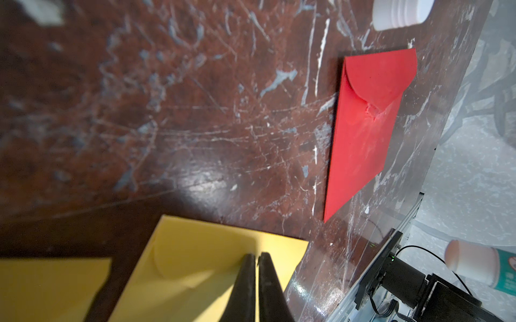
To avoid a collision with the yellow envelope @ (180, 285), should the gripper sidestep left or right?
right
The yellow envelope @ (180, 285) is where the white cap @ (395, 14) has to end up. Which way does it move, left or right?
left
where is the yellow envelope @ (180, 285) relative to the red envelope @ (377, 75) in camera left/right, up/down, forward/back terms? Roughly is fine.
left 11 cm, then down 10 cm, then back 4 cm
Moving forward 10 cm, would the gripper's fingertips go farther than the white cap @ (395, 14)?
yes
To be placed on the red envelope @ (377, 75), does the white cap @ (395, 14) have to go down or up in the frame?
down
